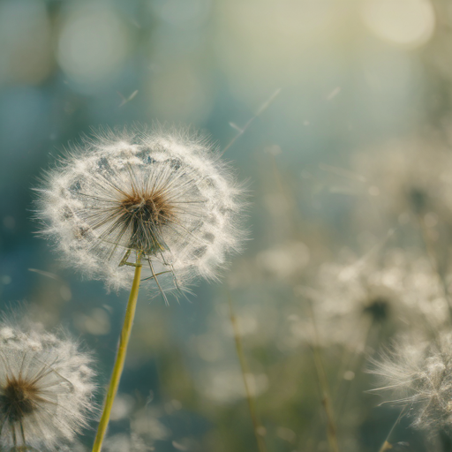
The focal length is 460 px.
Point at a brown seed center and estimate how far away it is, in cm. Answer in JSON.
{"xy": [146, 220], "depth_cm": 9.7}
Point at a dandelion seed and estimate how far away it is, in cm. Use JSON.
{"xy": [143, 207], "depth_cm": 9.8}
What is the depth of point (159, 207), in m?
0.10
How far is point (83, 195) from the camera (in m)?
0.10
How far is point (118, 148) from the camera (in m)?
0.10
